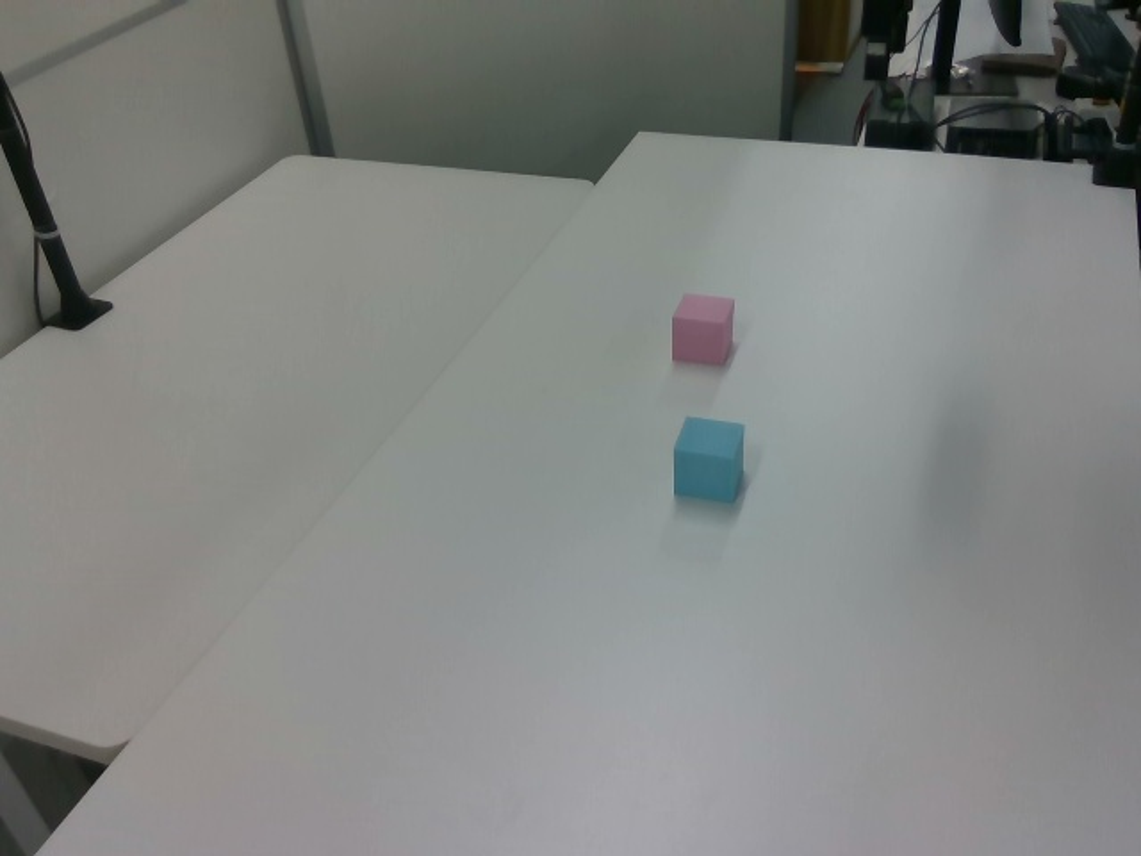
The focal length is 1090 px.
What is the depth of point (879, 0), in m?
0.962
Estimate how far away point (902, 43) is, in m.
1.083
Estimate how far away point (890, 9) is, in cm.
96.2
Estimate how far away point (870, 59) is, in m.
1.007
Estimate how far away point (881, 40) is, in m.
0.986
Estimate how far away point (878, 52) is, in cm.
100.3
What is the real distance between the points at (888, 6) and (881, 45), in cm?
4.1
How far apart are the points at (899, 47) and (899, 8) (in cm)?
10.3
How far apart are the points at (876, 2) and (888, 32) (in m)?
0.029
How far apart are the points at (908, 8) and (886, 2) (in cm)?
11.8
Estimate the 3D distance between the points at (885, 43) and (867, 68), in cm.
2.6
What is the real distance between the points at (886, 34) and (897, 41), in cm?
12.4
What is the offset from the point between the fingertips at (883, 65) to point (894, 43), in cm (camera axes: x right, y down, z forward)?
1.8, -3.0, 2.7
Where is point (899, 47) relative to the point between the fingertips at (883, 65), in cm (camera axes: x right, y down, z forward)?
2.4, -2.7, 2.7
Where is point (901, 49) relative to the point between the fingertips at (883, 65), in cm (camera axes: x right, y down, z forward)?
2.6, -2.5, 2.7
